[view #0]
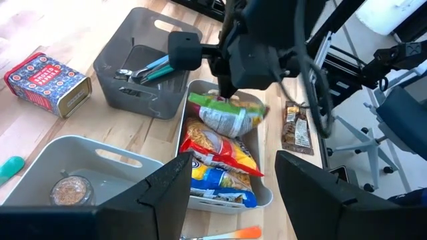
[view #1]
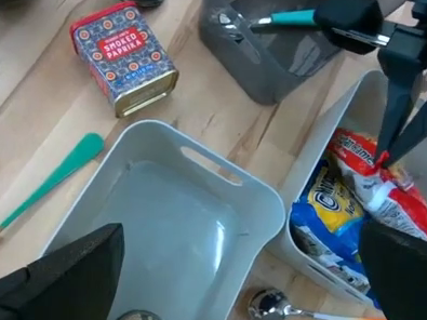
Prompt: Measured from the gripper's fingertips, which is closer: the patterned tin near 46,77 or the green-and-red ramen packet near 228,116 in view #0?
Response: the green-and-red ramen packet

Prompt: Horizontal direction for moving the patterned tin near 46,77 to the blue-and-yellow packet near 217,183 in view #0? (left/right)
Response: right

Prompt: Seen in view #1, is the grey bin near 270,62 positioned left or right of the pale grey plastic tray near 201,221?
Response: right

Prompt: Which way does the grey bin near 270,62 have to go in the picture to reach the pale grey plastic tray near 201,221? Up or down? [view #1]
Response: down

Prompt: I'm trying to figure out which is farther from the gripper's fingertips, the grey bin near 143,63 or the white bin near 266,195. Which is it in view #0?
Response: the grey bin

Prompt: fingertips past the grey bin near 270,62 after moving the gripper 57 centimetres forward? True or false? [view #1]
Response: true

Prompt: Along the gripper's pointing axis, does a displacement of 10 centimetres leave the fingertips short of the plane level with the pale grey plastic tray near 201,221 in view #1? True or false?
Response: true

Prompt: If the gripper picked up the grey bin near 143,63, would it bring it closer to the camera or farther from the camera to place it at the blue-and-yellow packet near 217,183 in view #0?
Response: closer

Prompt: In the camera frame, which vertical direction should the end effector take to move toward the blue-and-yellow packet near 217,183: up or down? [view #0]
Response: down

